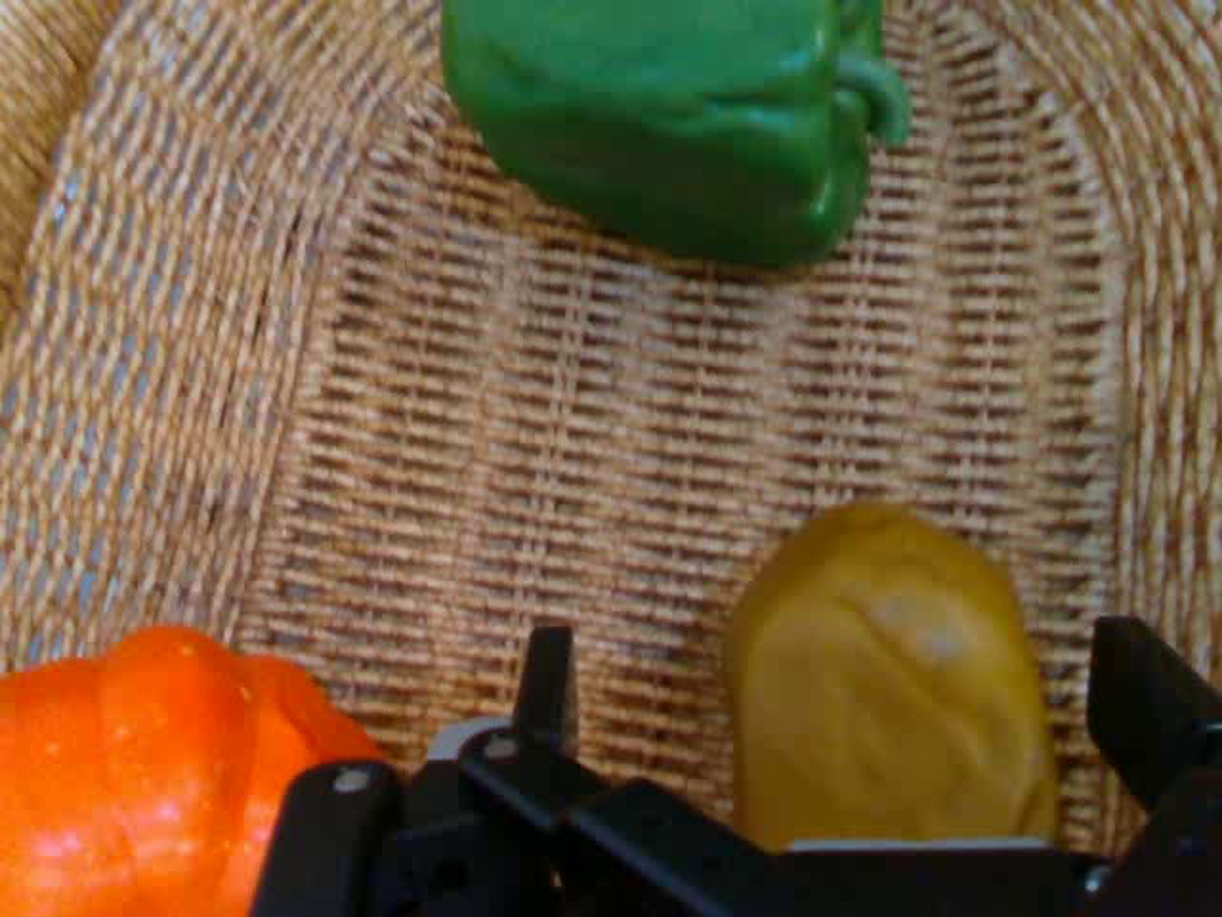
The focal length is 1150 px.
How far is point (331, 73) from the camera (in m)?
0.26
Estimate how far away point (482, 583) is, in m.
0.24
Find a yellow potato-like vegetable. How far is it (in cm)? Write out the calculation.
Position in the image: (888, 675)
Endpoints: (726, 679), (1037, 668)
Size in pixels = √((1037 − 726)² + (679 − 668)²) = 311 px
Actual size ≈ 4.7 cm
Distance = focal length × actual size / size in pixels = 1150 × 4.7 / 311 = 17.4 cm
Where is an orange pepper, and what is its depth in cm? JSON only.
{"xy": [163, 767], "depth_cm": 16.5}
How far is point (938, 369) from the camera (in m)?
0.24
